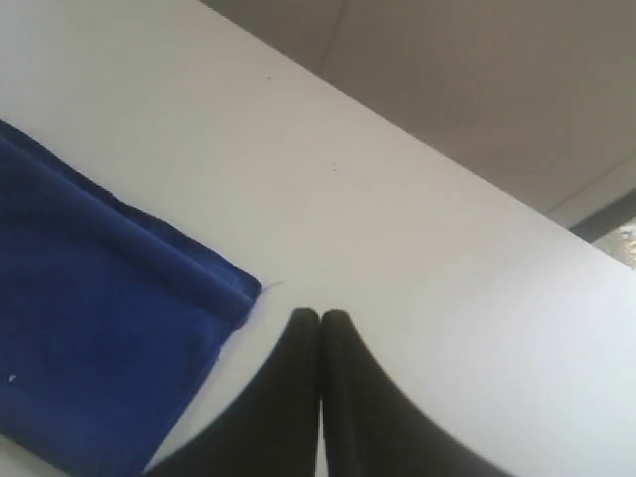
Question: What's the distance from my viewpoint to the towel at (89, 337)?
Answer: 33.8 cm

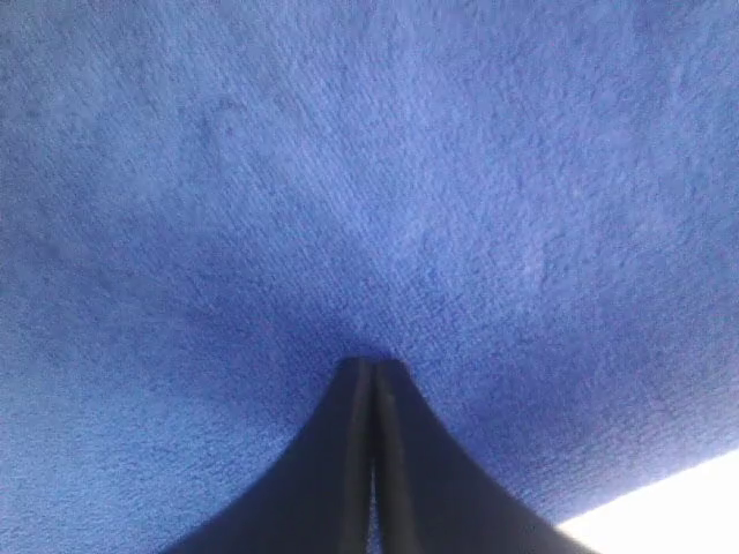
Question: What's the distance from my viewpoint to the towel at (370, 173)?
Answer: 10.5 cm

